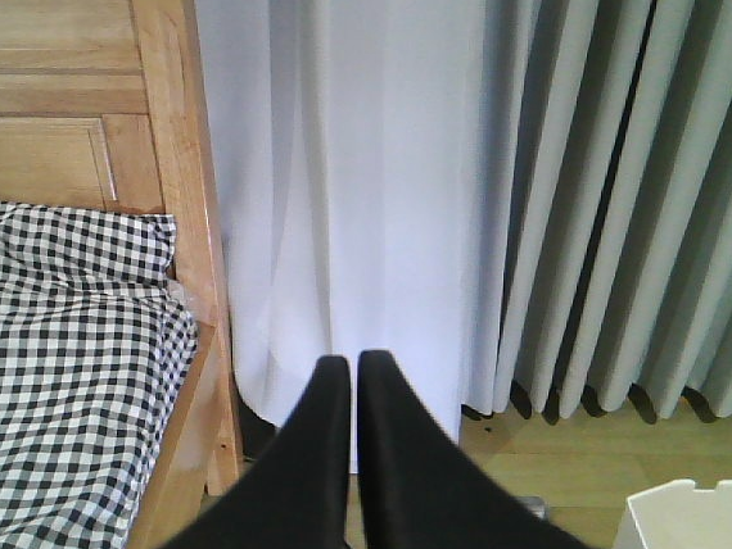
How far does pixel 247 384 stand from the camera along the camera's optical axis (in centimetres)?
108.9

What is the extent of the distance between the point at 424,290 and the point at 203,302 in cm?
35.6

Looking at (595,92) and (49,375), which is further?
(595,92)

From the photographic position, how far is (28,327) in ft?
2.410

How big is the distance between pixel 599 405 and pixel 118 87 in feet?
3.861

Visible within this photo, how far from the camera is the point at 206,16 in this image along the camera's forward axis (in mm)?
872

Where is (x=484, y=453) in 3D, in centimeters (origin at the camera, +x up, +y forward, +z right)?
(-36.3, 133.2, 24.1)

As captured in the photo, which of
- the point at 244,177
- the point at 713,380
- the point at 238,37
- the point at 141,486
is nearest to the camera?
the point at 141,486

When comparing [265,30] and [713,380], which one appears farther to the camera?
[713,380]

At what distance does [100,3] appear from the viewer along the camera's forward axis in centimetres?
75.5

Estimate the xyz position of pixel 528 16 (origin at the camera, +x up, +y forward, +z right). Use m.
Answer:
(0.383, 0.933, 0.240)

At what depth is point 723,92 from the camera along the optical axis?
3.338ft

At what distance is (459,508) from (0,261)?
0.892 metres

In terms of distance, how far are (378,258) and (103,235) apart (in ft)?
1.360

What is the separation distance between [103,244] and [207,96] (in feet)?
0.848

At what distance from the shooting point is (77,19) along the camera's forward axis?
76.4 cm

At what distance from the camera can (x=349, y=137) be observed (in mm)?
920

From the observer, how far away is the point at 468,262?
1051mm

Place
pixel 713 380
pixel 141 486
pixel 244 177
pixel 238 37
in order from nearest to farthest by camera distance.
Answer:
pixel 141 486 < pixel 238 37 < pixel 244 177 < pixel 713 380

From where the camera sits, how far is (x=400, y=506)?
0.238ft

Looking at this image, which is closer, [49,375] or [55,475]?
[55,475]

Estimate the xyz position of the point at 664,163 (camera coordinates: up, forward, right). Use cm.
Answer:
(19.3, 111.5, 51.6)

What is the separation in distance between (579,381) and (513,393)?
0.181 m
